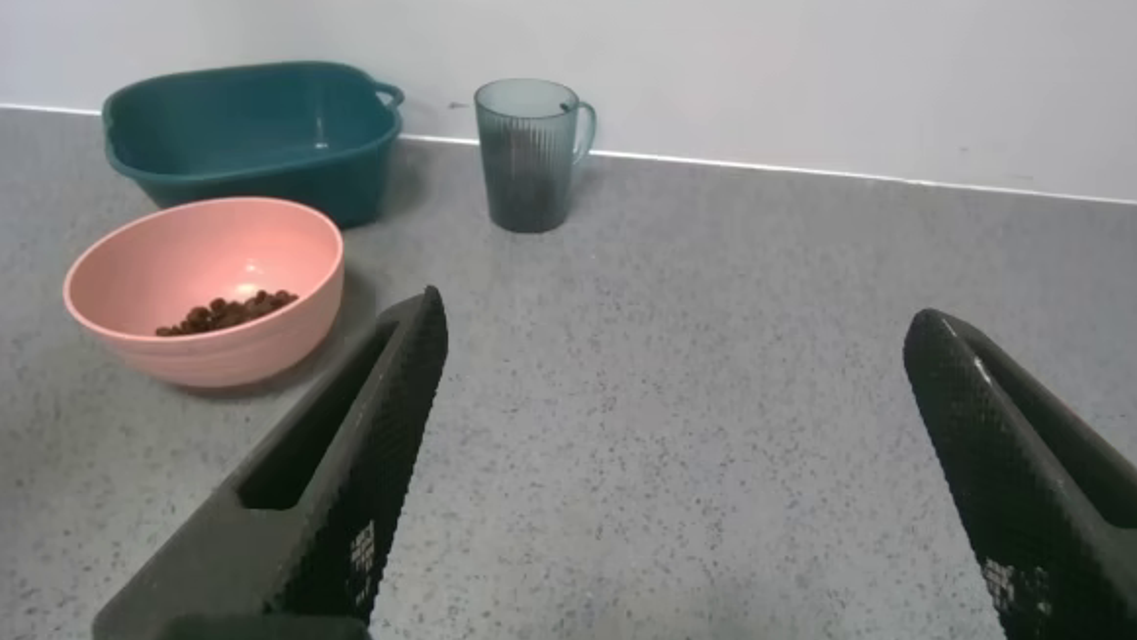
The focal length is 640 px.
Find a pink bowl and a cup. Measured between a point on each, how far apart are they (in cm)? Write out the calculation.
Pink bowl: at (224, 247), depth ~ 43.7 cm
Cup: at (545, 155), depth ~ 51.1 cm
Offset across the image ~ 23.1 cm
Depth offset = 51.1 - 43.7 = 7.4 cm
Straight-line distance = sqrt(offset across the image**2 + depth offset**2) = sqrt(23.1**2 + 7.4**2) = 24.3 cm
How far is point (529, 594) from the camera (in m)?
0.314
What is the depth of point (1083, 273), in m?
0.592
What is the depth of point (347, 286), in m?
0.485
